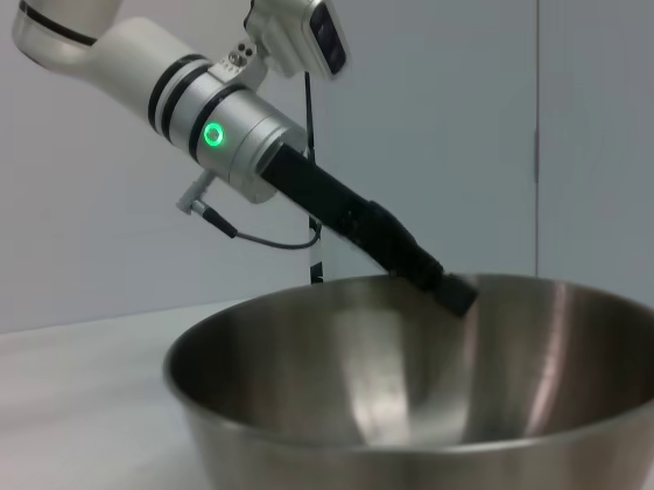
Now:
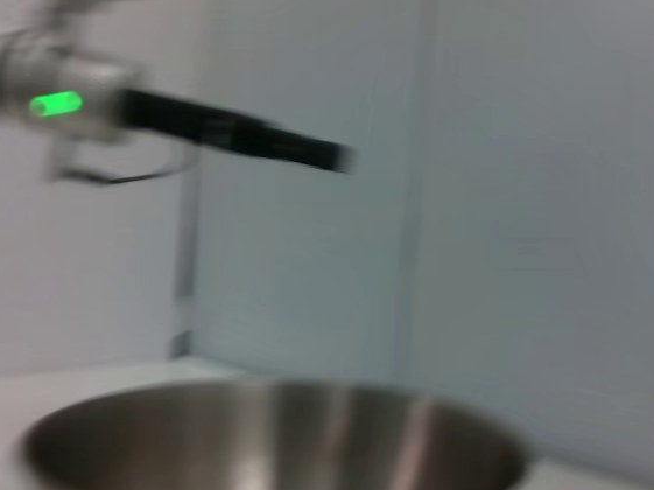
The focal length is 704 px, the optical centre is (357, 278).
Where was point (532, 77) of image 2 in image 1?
out of view
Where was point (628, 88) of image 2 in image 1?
out of view
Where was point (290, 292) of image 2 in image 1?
[437, 209]
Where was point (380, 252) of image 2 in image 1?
[532, 160]
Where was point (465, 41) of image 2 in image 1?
out of view
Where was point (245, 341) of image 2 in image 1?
hidden
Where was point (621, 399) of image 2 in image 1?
out of view
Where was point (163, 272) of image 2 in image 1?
hidden
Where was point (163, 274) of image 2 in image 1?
hidden
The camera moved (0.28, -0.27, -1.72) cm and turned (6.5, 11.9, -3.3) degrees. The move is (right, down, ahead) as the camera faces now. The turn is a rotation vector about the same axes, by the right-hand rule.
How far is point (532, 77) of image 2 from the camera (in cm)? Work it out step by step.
In image 1: out of view, so can't triangulate
Depth ≈ 61.8 cm
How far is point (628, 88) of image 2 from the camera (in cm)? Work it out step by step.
In image 1: out of view, so can't triangulate
Depth ≈ 55.9 cm
